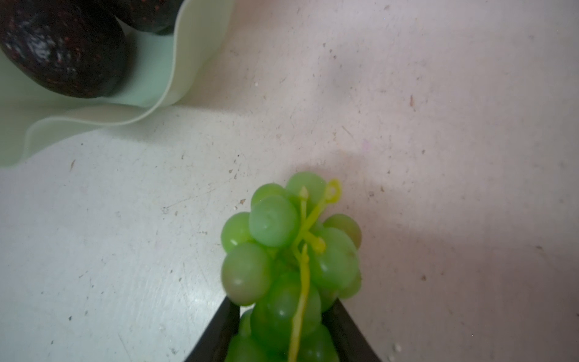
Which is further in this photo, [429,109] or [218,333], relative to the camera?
[429,109]

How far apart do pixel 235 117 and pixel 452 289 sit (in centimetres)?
14.9

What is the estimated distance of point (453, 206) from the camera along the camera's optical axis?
0.361ft

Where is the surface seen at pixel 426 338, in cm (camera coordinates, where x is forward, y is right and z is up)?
(10.2, 6.5, -7.0)

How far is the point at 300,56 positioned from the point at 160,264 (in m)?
0.156

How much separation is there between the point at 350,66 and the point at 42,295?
0.860 ft

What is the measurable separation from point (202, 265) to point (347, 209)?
0.304 feet

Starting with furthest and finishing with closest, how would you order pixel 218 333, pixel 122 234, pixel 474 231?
pixel 122 234, pixel 474 231, pixel 218 333

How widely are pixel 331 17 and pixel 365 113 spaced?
0.069 m

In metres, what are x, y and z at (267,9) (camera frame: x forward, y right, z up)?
(0.146, -0.016, 0.115)

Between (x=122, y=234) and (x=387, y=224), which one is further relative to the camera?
(x=122, y=234)

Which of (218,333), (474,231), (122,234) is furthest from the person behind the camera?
(122,234)

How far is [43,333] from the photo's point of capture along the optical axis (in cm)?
13.5

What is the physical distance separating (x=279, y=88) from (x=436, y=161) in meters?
0.100

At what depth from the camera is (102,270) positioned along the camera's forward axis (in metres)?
0.135

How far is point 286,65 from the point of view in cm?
13.7

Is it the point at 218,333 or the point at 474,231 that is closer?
the point at 218,333

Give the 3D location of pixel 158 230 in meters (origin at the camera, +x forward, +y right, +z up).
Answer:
(0.133, -0.087, -0.031)

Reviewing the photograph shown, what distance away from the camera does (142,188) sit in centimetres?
13.9

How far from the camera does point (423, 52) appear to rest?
12.6cm

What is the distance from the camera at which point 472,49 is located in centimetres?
12.2

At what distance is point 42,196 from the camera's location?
0.154m

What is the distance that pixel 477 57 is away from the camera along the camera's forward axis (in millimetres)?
121
